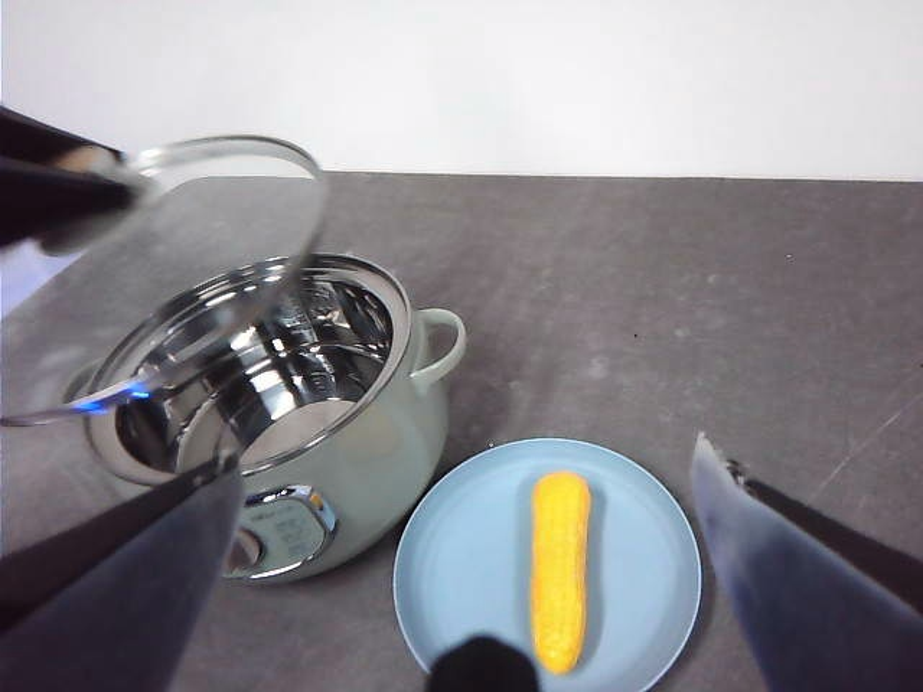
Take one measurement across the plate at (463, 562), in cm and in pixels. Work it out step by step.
Physical size ≈ 19.7 cm
Edge pixels: (402, 537), (699, 590)
Size in the image = √((699 − 402)² + (590 − 537)²) = 302 px
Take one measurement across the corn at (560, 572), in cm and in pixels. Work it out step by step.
Physical size ≈ 3.2 cm
Edge pixels: (533, 572), (584, 573)
Size in the image = √((584 − 533)² + (573 − 572)²) = 51 px
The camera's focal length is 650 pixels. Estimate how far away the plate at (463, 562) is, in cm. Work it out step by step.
Depth = focal length × physical size ÷ size in the image = 650 × 19.7 ÷ 302 = 42.4 cm
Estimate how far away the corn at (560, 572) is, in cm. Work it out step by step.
Depth = focal length × physical size ÷ size in the image = 650 × 3.2 ÷ 51 = 40.8 cm
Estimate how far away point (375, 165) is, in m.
0.932
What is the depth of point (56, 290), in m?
0.832
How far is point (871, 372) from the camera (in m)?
0.522
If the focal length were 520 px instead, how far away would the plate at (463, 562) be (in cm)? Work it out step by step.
Depth = focal length × physical size ÷ size in the image = 520 × 19.7 ÷ 302 = 33.9 cm
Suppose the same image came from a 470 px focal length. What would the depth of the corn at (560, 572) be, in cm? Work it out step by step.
Depth = focal length × physical size ÷ size in the image = 470 × 3.2 ÷ 51 = 29.5 cm
